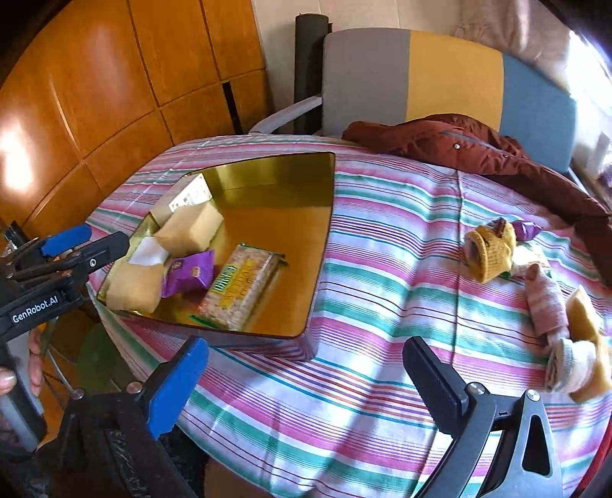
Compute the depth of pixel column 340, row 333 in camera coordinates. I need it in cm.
Approx. 20 cm.
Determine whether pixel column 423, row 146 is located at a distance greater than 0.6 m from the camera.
Nope.
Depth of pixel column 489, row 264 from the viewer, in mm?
Approx. 183 mm.
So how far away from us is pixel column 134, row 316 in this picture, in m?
Approx. 0.19 m.
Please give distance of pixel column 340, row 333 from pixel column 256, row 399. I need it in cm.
Approx. 9 cm.
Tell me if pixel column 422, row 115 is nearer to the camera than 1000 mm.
Yep.
